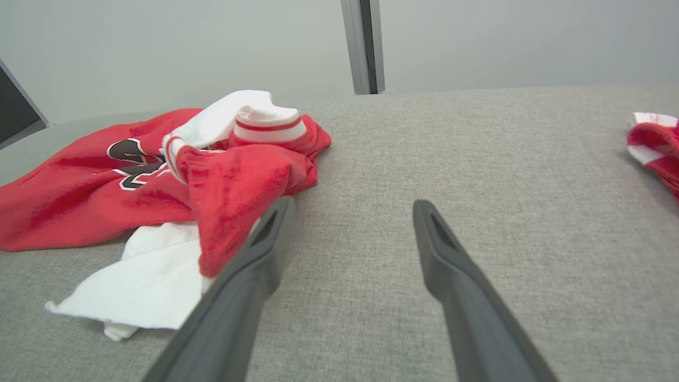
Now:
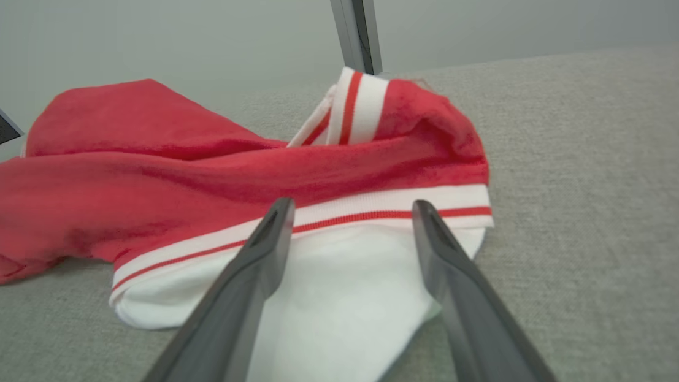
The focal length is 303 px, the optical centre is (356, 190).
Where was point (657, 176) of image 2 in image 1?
[559, 168]
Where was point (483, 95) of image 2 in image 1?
[459, 114]
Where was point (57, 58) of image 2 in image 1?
[95, 59]
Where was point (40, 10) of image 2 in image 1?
[86, 16]
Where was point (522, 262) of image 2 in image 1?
[467, 208]
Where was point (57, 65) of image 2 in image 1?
[95, 65]
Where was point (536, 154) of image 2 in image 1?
[487, 152]
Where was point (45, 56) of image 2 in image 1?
[84, 55]
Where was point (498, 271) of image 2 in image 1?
[452, 212]
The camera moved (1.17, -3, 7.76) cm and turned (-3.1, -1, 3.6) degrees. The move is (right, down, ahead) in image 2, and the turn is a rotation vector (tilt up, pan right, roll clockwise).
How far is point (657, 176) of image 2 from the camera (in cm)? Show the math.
In image 1: (559, 168)
Lens distortion: too large to triangulate
Depth ≈ 12.9 cm
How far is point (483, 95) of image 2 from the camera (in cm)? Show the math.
In image 1: (459, 114)
Lens distortion: small
Corrected for the turn = (459, 114) rotated by (3.1, 1, -3.6) degrees = (461, 89)
Shift in x = 461 − 483 = -22 px
Pixels from centre = 461 − 356 = 105 px
Depth = (focal length × move right − pixels from centre × move ahead) ÷ shift = (303 × 1.17 − 105 × 7.76) ÷ (-22) = (354.51 − 814.8) ÷ (-22) = -460.29 ÷ (-22) = 20.9 cm
